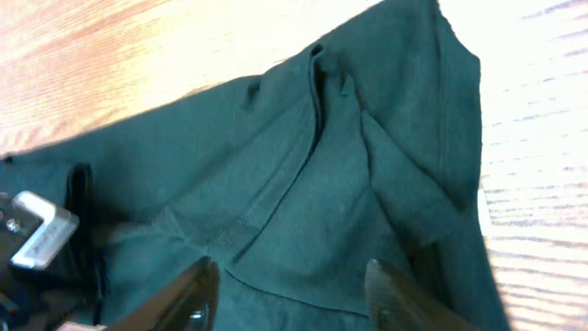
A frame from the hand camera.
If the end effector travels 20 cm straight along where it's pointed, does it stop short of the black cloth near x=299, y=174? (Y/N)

N

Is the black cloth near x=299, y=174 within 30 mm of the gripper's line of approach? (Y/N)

Y

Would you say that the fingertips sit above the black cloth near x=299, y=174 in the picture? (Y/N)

N

